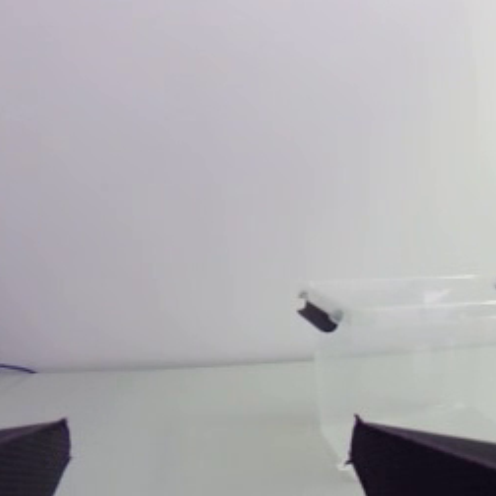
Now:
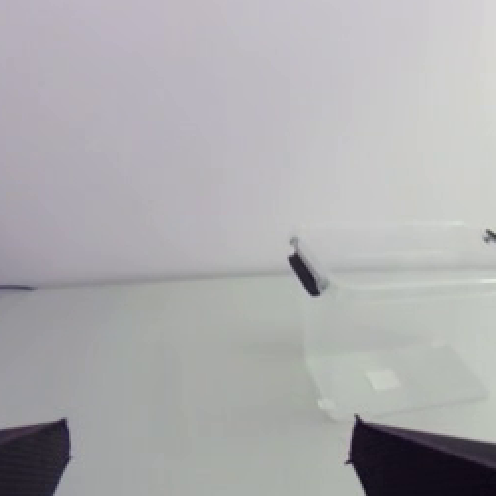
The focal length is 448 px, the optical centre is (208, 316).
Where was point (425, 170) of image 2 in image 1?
[431, 245]
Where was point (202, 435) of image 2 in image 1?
out of view
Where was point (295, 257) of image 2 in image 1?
[306, 308]
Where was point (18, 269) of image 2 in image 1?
[20, 350]
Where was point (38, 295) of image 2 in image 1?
[40, 377]
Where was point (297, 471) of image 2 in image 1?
out of view
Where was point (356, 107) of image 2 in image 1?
[358, 184]
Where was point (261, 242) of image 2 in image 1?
[269, 326]
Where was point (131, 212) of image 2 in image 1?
[137, 293]
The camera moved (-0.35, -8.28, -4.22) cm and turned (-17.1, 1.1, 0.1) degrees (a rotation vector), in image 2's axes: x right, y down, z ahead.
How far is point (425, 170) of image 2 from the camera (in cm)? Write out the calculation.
In image 1: (431, 245)
Lens distortion: too large to triangulate
Depth by eye ≈ 75.4 cm
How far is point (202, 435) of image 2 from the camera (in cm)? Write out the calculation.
In image 1: out of view, so can't triangulate
Depth by eye ≈ 47.7 cm
